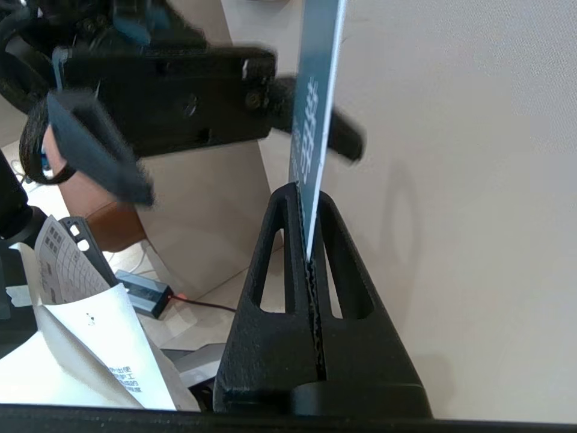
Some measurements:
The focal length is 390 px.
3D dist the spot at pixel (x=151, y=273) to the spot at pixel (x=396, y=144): 100.2 cm.
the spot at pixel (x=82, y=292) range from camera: 36.2 cm.
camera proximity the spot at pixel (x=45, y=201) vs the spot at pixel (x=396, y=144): The spot at pixel (x=396, y=144).
